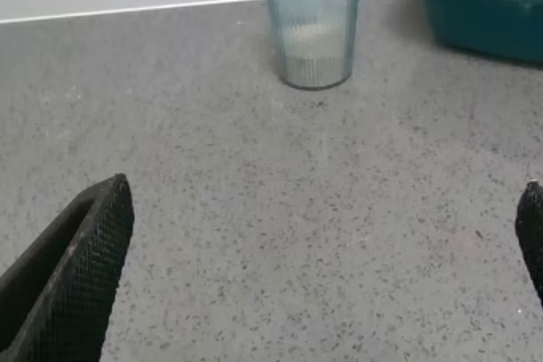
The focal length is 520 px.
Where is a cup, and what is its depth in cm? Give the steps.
Pixel: (313, 10)
Edge pixels: (269, 13), (357, 13)
Size in pixels = 357 - 269 = 88 px
Actual size ≈ 7.4 cm
Distance from the camera = focal length * actual size / size in pixels = 520 * 7.4 / 88 = 43.7 cm
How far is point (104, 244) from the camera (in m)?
0.103
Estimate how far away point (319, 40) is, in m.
0.436
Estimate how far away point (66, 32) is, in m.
0.617
